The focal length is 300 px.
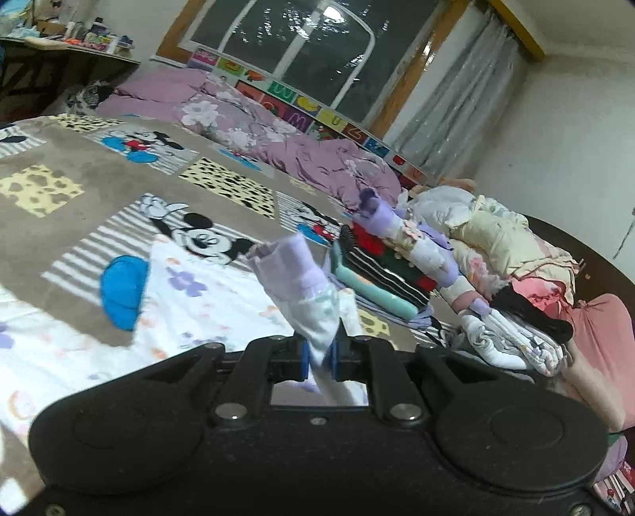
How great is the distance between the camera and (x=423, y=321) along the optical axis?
0.634 m

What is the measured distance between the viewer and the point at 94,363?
17.4 centimetres

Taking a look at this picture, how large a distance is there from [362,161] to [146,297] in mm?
1537

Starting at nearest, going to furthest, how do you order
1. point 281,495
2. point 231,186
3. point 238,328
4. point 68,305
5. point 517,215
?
point 281,495, point 68,305, point 238,328, point 231,186, point 517,215

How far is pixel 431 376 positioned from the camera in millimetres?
78

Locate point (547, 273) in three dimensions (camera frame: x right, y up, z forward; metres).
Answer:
(0.764, -0.060, 0.768)

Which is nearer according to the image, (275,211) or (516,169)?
(275,211)

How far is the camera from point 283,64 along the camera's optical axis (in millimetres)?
1517

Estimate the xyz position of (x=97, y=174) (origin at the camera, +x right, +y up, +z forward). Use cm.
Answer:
(-42.8, 15.7, 44.0)

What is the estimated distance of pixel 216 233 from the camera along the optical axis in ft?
1.700

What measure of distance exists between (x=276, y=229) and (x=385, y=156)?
138.8 cm

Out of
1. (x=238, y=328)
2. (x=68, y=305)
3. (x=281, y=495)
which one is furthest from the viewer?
(x=238, y=328)

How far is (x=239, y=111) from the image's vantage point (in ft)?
4.478

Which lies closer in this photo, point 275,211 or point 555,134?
point 275,211

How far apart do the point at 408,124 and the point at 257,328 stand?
1864mm

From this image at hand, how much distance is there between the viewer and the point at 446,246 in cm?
59.3

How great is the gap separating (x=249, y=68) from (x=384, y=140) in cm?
98.6

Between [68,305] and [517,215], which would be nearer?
[68,305]

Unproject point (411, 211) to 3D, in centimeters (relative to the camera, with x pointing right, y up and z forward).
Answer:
(46.5, 22.0, 141.9)

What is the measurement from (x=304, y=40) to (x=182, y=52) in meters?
0.754

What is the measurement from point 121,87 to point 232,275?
1.603 metres

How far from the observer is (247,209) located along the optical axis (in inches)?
27.94

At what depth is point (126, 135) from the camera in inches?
27.55
